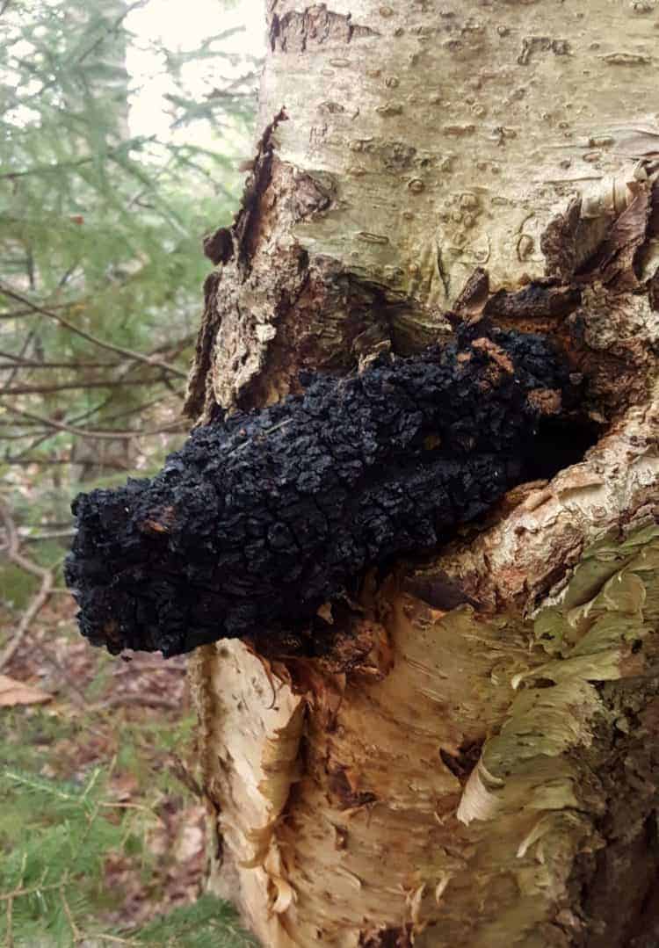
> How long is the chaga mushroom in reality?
Roughly 0.290 m at its longest.
